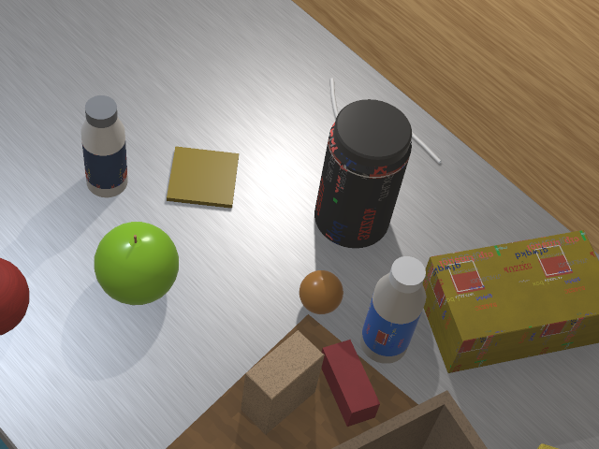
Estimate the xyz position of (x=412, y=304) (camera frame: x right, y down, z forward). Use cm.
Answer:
(9.9, 7.0, 92.9)

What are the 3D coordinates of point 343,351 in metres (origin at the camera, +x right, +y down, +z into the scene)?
(0.041, 0.117, 0.975)

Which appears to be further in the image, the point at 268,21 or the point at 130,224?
the point at 268,21

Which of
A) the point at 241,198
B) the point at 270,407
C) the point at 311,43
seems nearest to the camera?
the point at 270,407

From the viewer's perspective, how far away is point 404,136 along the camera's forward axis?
0.975 m

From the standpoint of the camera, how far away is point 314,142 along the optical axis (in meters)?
1.155

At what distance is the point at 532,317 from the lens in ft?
3.207

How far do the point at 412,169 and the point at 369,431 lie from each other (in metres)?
0.389

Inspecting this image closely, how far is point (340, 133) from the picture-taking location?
969 millimetres

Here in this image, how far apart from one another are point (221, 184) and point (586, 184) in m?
0.448

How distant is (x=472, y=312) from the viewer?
38.34 inches

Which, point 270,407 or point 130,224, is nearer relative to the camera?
point 270,407

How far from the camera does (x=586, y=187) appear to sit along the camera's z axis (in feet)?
4.114

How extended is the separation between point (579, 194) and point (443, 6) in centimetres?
28.0

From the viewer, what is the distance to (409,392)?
99.4cm

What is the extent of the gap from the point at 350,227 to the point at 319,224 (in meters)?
0.043

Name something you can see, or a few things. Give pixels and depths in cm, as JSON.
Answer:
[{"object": "bottle", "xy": [394, 311], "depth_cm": 93.2}, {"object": "ball", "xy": [321, 292], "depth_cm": 99.8}]

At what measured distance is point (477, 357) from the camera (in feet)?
3.266
